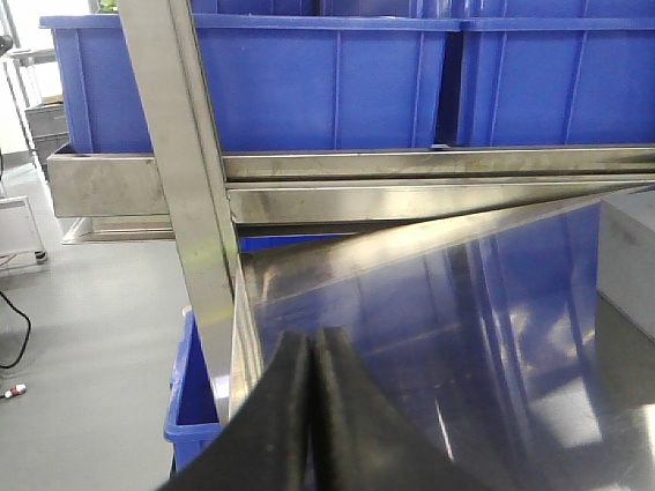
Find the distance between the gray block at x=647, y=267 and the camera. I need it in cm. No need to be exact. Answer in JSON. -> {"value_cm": 40}
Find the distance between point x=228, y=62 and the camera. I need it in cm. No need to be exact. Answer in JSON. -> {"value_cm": 64}
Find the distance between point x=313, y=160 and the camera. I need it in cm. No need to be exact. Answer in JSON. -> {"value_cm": 66}
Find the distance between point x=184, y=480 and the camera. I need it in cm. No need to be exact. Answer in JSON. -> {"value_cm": 7}
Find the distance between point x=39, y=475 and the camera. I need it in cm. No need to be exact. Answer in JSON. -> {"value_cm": 158}
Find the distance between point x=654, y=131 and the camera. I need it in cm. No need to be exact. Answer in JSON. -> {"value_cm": 75}
